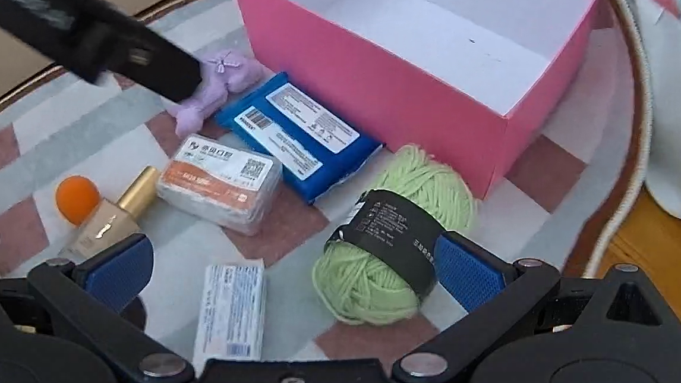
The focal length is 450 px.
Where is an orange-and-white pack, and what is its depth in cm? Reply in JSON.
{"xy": [220, 186], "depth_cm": 33.0}
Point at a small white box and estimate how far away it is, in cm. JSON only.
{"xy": [232, 309], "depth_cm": 27.6}
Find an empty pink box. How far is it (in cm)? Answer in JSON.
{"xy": [388, 87], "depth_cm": 31.4}
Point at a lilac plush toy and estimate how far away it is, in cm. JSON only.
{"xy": [226, 79], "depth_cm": 41.3}
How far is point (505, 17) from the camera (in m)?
0.41
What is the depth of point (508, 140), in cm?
26.0
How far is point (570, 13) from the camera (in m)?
0.34
